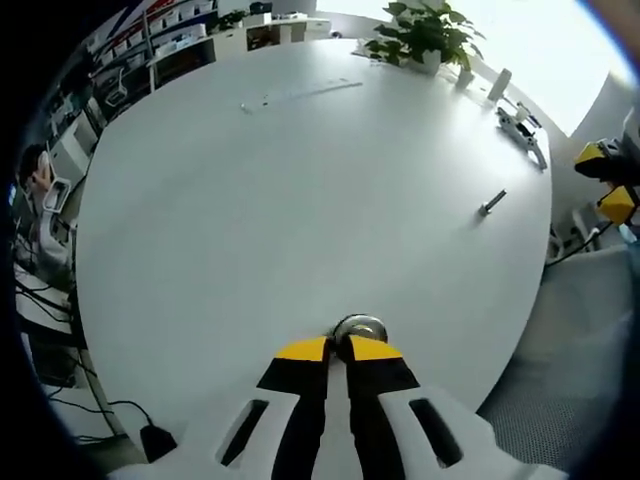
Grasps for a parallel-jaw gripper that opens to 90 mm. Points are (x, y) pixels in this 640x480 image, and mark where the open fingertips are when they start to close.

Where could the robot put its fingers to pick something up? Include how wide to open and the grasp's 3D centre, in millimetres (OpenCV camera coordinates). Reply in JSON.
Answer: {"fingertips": [[485, 194], [500, 210]], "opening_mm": 35, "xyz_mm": [235, -62, 245]}

